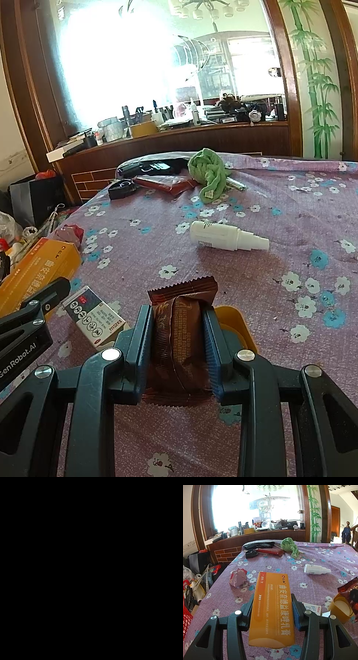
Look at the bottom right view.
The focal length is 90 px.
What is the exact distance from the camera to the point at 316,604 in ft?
0.548

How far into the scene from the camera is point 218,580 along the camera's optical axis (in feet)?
0.939

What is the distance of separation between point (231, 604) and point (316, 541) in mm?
1051

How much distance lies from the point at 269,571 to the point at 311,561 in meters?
0.192

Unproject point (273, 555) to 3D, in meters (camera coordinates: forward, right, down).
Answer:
(0.422, 0.015, -0.083)

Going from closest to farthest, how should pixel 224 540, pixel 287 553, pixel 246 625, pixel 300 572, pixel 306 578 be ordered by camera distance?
pixel 246 625 → pixel 306 578 → pixel 300 572 → pixel 287 553 → pixel 224 540

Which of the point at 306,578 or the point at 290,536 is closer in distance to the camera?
the point at 306,578

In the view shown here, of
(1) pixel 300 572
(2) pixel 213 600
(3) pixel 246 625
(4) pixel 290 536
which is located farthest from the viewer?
(4) pixel 290 536

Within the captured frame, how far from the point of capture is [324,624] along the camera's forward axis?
0.060 meters

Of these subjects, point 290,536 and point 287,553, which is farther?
point 290,536

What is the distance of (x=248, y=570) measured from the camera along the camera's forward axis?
13.00 inches

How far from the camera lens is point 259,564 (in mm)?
362

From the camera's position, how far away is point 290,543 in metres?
0.426

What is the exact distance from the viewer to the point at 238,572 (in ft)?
0.794

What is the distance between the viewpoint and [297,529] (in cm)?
71.0

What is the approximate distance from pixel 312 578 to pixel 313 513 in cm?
88.6

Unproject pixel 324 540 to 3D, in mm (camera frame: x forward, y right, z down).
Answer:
(785, 610, -374)

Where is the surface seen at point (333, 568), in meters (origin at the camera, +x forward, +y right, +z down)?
(0.274, 0.249, -0.018)

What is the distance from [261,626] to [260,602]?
0.027 metres

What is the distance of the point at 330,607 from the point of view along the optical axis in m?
0.139

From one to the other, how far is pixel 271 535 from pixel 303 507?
443mm

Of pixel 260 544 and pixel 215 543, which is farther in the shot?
pixel 215 543

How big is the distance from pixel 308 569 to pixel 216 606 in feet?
0.958
